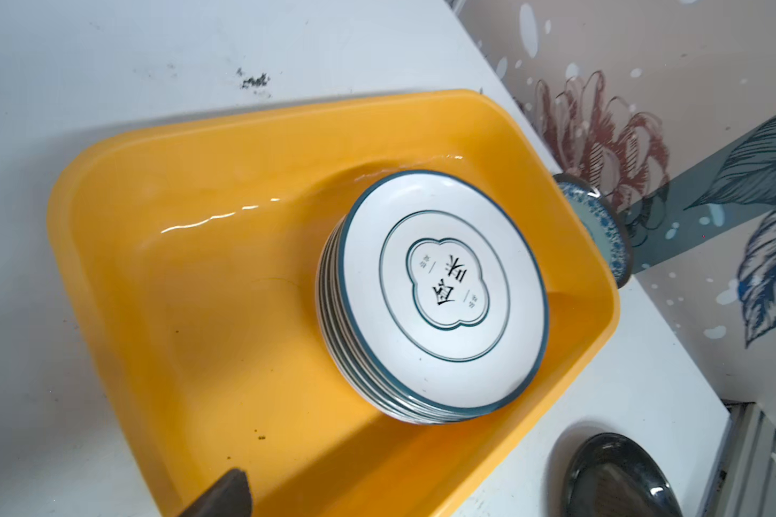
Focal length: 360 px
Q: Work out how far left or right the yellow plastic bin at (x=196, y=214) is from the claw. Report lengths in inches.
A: Left 6.0 inches.
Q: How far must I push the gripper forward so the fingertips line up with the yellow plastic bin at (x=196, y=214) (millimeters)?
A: About 177 millimeters.
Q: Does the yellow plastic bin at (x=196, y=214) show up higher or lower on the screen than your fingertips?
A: Higher.
